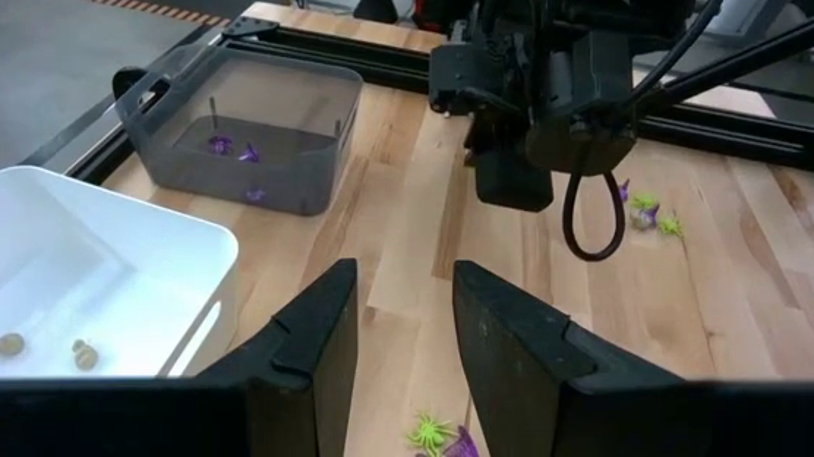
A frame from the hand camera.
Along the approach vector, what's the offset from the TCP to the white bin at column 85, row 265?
Close to 22.7 cm.
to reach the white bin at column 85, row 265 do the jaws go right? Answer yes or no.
No
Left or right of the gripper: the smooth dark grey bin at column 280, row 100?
Left, that's it.
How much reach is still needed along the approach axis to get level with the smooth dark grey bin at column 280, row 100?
About 43.5 cm along the axis.
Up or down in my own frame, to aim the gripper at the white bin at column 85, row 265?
You'd move down.
